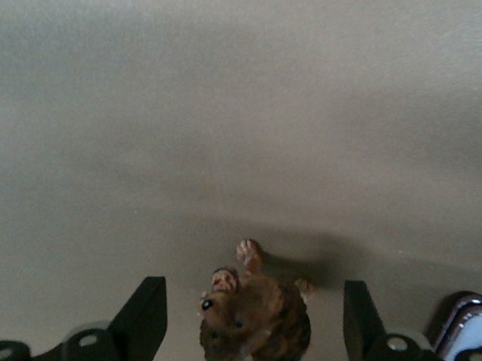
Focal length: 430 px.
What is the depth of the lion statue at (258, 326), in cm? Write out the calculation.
Real span ≈ 3.4 cm
Endpoints: (199, 325), (310, 328)
Span in pixels = √((310 - 199)² + (328 - 325)²) = 111 px
Distance = focal length × real span / span in pixels = 430 × 3.4 / 111 = 13.2 cm
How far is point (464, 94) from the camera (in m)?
0.16
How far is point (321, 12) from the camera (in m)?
0.16
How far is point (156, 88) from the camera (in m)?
0.17
